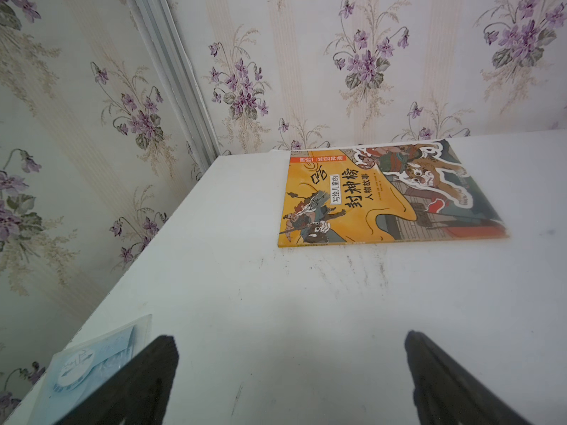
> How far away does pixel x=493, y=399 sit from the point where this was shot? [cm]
6.1
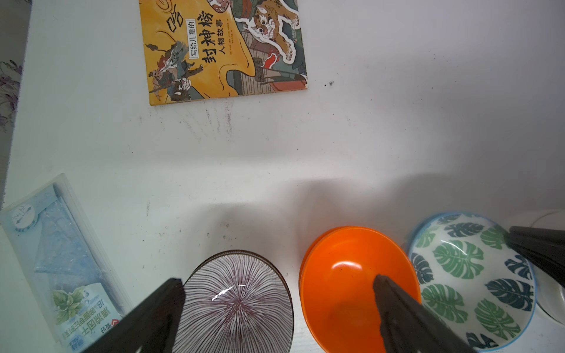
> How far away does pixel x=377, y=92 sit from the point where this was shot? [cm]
29.9
